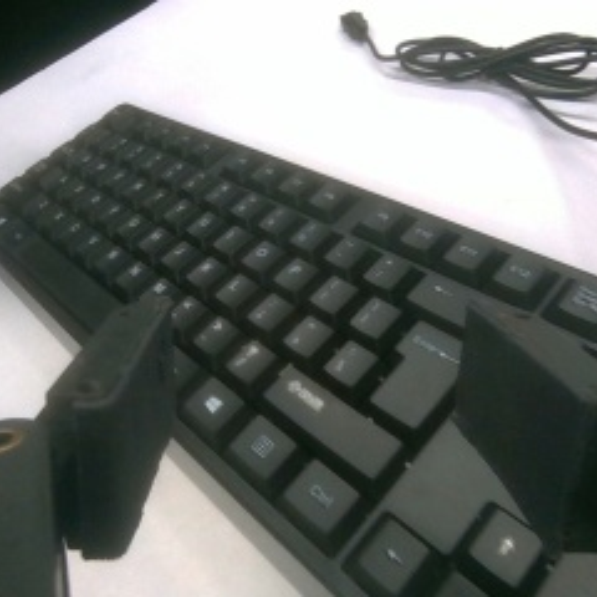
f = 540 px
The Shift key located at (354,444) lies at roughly 15 cm from the camera.
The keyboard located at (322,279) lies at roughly 20 cm from the camera.
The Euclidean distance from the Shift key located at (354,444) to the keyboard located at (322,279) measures 7 cm.
